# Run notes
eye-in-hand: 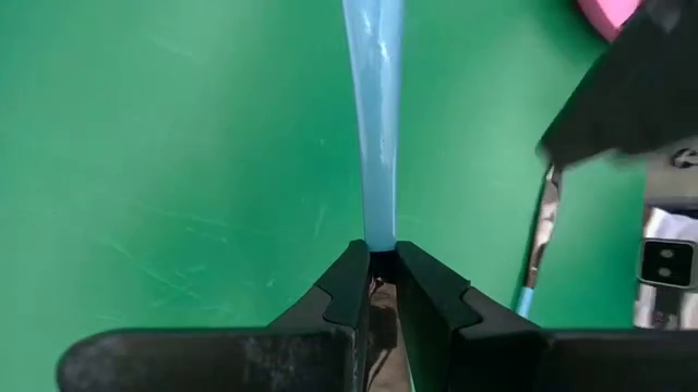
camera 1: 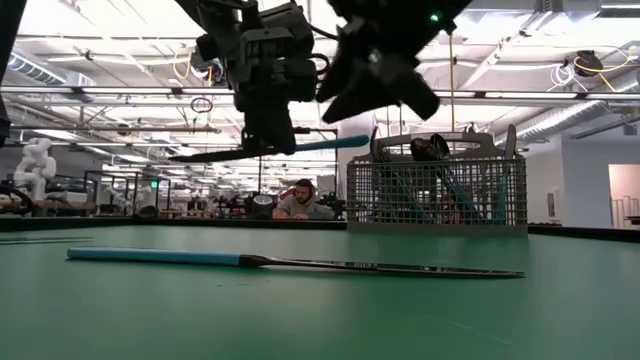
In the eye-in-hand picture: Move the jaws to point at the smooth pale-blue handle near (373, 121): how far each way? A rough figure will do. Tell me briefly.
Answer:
It needs 0.00 m left and 0.04 m up.
